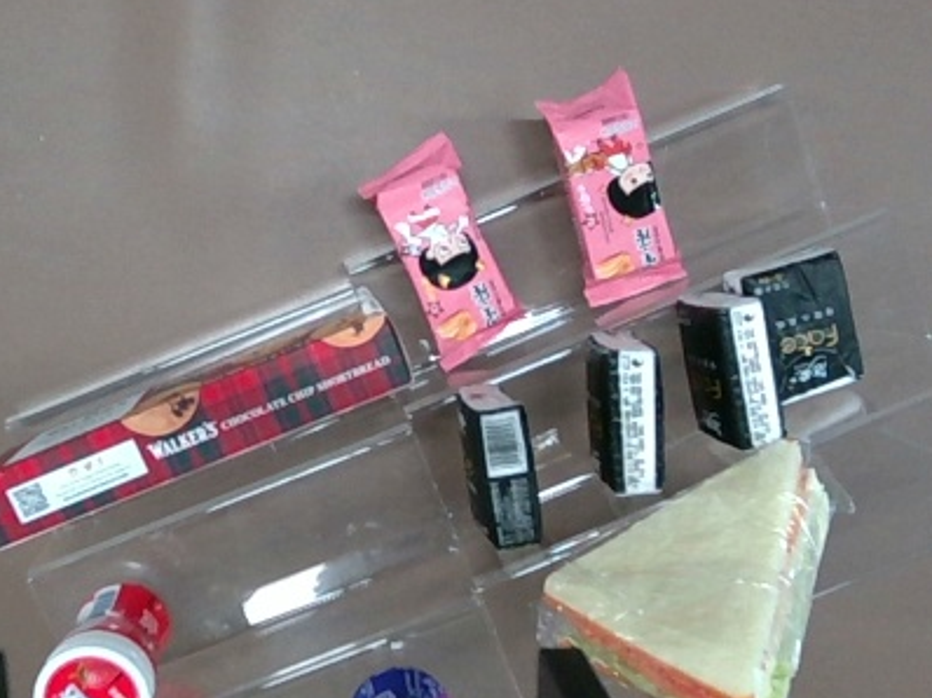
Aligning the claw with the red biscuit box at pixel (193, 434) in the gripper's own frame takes 7 cm left and 3 cm down.
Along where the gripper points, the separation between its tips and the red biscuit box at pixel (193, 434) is 31 cm.
